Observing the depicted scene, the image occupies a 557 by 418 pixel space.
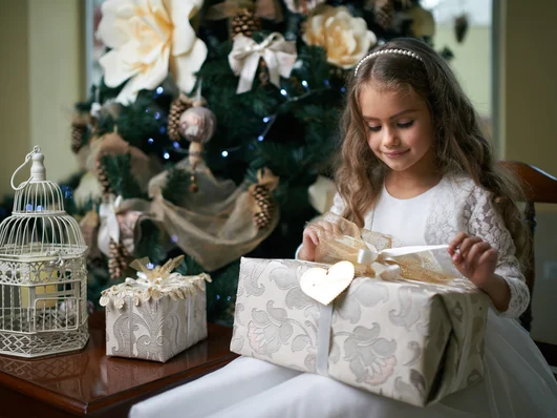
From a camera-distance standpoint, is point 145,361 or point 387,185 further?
point 387,185

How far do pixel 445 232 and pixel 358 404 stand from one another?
0.47 meters

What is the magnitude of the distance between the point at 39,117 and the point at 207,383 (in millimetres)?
2439

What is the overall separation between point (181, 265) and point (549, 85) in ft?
6.40

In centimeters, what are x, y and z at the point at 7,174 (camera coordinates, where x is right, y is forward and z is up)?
(-137, 303, 17)

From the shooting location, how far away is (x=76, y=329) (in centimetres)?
124

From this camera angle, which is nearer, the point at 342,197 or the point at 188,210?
the point at 342,197

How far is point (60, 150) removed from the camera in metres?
3.10

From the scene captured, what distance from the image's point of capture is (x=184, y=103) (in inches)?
72.8

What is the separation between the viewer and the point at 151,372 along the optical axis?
1119mm

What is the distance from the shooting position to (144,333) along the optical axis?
3.83 ft

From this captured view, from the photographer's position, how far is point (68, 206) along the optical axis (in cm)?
209

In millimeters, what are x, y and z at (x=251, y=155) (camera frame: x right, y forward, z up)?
(-84, 1852, 163)

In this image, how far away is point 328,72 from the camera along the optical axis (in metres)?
1.75

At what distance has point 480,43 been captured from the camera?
9.95 ft

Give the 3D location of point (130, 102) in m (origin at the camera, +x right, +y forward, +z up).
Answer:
(-0.48, 1.96, 0.35)

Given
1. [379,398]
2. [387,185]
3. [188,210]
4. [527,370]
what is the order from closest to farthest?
1. [379,398]
2. [527,370]
3. [387,185]
4. [188,210]

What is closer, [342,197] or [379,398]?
[379,398]

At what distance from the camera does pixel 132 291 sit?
1184 millimetres

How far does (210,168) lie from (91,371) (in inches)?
37.2

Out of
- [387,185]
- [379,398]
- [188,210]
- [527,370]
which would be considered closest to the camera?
[379,398]

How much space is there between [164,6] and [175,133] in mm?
385

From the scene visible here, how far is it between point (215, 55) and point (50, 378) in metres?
1.17
